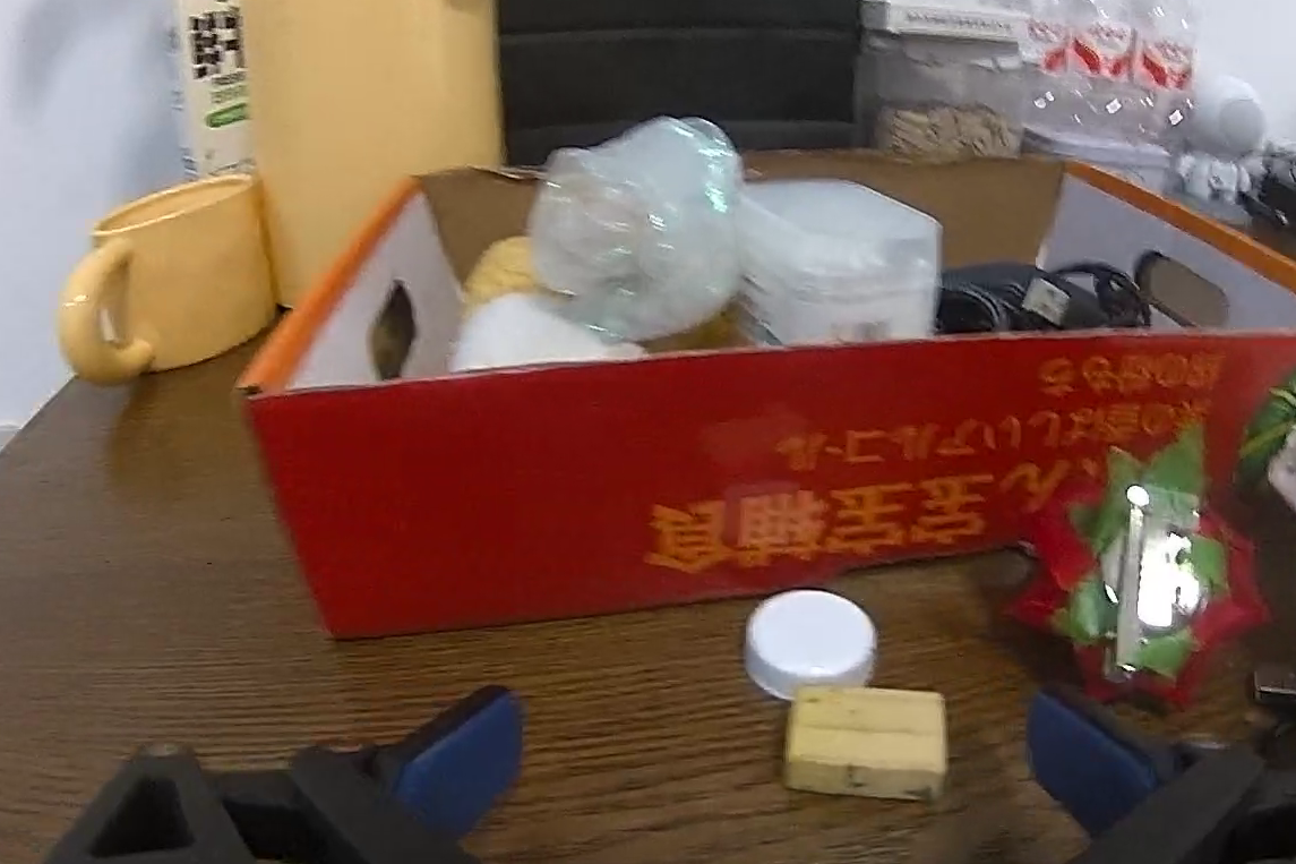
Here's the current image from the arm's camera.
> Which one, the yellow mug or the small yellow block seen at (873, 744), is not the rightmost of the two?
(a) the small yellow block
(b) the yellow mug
b
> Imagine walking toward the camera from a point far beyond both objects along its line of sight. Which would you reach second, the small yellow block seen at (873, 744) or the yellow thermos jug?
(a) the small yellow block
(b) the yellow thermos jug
a
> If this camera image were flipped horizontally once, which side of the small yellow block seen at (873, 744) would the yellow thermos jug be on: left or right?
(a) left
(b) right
b
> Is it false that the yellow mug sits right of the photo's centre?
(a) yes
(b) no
a
